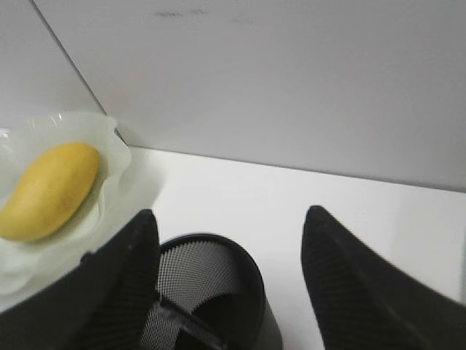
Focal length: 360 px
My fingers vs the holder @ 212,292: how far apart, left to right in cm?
Left: 1.2 cm
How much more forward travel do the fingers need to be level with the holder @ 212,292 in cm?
Around 9.2 cm
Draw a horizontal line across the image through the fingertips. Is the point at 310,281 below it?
Yes
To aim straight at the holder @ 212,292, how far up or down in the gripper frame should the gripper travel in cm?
Down: 11.4 cm
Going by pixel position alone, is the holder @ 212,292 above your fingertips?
No
